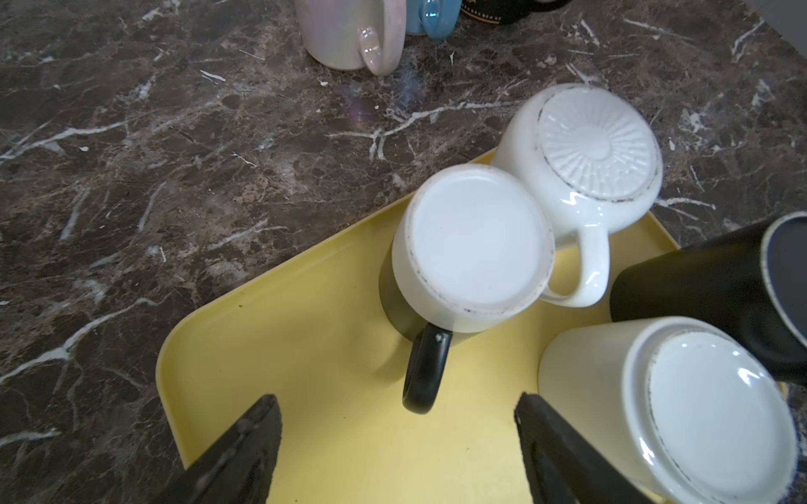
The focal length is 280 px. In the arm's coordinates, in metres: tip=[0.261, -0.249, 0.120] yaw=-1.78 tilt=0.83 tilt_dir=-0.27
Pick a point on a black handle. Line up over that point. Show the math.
Black handle: pixel (425, 375)
Spot straight below the gripper: (386, 389)
Gap right in the image ≈ 0.018 m
Gap up in the image ≈ 0.010 m
Image right, in the arm's axes = (cos(yaw), sin(yaw)) = (cos(-1.78), sin(-1.78)) = (-0.208, -0.978)
Image up, in the arm's axes = (-sin(yaw), cos(yaw)) = (0.978, -0.208)
Move = gap right * image right + gap up * image up = 0.018 * (-0.208, -0.978) + 0.010 * (0.978, -0.208) = (0.006, -0.020) m
Goal = tip + move = (0.261, -0.249) + (0.006, -0.020) = (0.267, -0.269) m
Distance to move = sqrt(0.006^2 + (-0.020)^2) = 0.021 m
Already lined up (within 0.02 m)? 0.021 >= 0.02, so no
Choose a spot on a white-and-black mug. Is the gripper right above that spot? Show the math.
White-and-black mug: pixel (474, 249)
Spot straight below the gripper: (386, 389)
Gap right in the image ≈ 0.035 m
Gap up in the image ≈ 0.058 m
Image right, in the arm's axes = (cos(yaw), sin(yaw)) = (cos(-1.78), sin(-1.78)) = (-0.208, -0.978)
Image up, in the arm's axes = (-sin(yaw), cos(yaw)) = (0.978, -0.208)
Move = gap right * image right + gap up * image up = 0.035 * (-0.208, -0.978) + 0.058 * (0.978, -0.208) = (0.049, -0.046) m
Goal = tip + move = (0.261, -0.249) + (0.049, -0.046) = (0.310, -0.295) m
Distance to move = sqrt(0.049^2 + (-0.046)^2) = 0.067 m
Lined up (within 0.02 m)? 0.067 >= 0.02, so no
